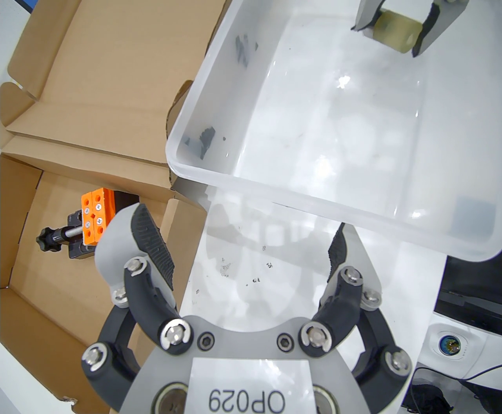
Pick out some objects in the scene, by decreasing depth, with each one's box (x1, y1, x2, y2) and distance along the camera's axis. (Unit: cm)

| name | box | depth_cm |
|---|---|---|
| brown cardboard box | [0, 0, 225, 189] | 23.0 |
| translucent plastic bin | [166, 0, 502, 261] | 21.5 |

